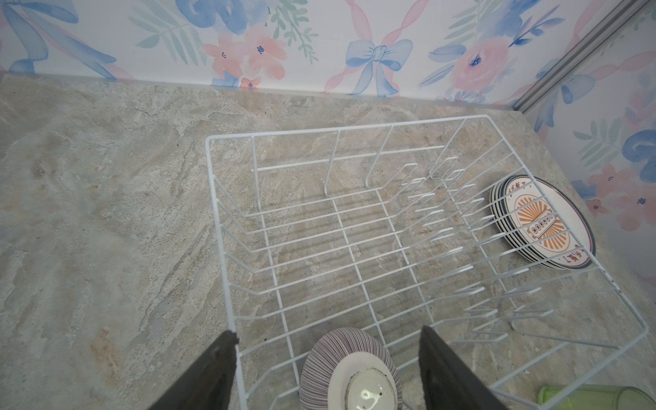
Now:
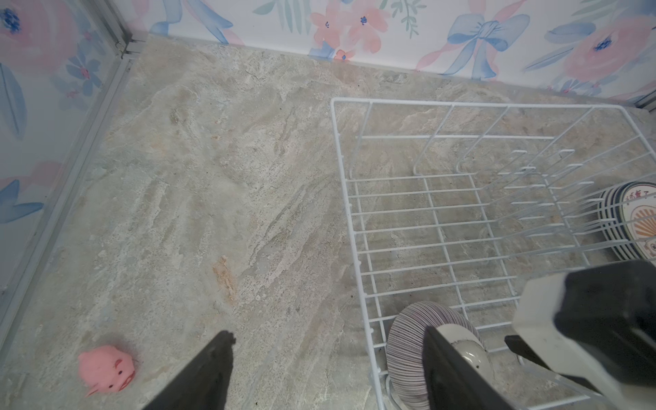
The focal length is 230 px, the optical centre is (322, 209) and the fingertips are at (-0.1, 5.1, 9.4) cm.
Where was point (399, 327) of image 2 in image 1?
[309, 367]
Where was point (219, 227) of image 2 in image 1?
[99, 292]
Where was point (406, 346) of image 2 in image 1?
[313, 389]
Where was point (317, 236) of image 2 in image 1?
[224, 279]
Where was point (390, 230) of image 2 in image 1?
[304, 258]
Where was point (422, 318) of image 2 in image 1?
[328, 353]
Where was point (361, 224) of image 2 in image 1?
[269, 259]
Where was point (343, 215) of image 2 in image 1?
[250, 252]
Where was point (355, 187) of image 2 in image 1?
[262, 220]
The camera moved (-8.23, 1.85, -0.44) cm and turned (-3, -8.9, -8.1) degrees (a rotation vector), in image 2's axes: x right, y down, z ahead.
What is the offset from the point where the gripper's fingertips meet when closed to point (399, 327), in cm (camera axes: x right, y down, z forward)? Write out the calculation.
Same point in image 1: (309, 367)
Lens distortion: small
Corrected for the turn = (309, 367) rotated by (3, 8.9, 8.1) degrees = (324, 349)
Disparity in x = 324 − 399 = -75 px
Pixels from centre = 324 − 322 = 2 px
Depth = (focal length × move right − pixels from centre × move ahead) ÷ disparity = (230 × (-8.23) − 2 × (-0.44)) ÷ (-75) = (-1892.9 − (-0.88)) ÷ (-75) = -1892.02 ÷ (-75) = 25.2 cm
Right of the camera ≈ 8.4 cm
Down from the camera ≈ 12.1 cm
Offset = (right, down, depth) − fingertips = (8.4, 12.1, 25.2) − (-0.1, 5.1, 9.4) = (8.5, 7.0, 15.8) cm
Between the fingers? no
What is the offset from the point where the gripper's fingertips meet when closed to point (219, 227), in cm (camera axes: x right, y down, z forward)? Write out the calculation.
Same point in image 1: (99, 292)
Lens distortion: small
Corrected for the turn = (99, 292) rotated by (3, 8.9, 8.1) degrees = (155, 244)
Disparity in x = 155 − 219 = -64 px
Pixels from centre = 155 − 322 = -167 px
Depth = (focal length × move right − pixels from centre × move ahead) ÷ disparity = (230 × (-8.23) − (-167) × (-0.44)) ÷ (-64) = (-1892.9 − 73.48) ÷ (-64) = -1966.38 ÷ (-64) = 30.7 cm
Right of the camera ≈ -13.7 cm
Down from the camera ≈ 2.1 cm
Offset = (right, down, depth) − fingertips = (-13.7, 2.1, 30.7) − (-0.1, 5.1, 9.4) = (-13.6, -3.0, 21.3) cm
Between the fingers? no
